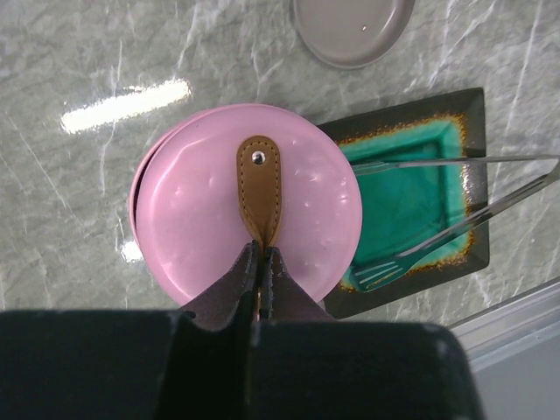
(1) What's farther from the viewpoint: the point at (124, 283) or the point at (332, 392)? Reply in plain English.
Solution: Between the point at (124, 283) and the point at (332, 392), the more distant from the lens is the point at (124, 283).
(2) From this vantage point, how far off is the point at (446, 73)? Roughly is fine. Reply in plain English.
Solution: Along the camera's viewing axis, the point at (446, 73) is 351 millimetres out.
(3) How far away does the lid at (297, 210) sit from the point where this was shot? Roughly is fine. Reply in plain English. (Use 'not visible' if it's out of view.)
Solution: From where the picture was taken, the lid at (297, 210) is about 156 millimetres away.
